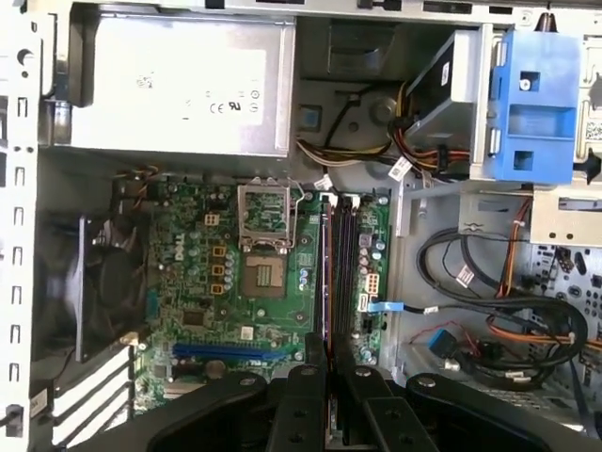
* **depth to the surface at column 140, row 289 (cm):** 31
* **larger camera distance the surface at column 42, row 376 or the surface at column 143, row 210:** surface at column 143, row 210
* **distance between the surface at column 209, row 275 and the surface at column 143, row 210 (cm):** 9
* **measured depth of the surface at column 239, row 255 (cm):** 36
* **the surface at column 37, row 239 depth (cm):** 21
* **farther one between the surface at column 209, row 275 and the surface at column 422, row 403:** surface at column 209, row 275
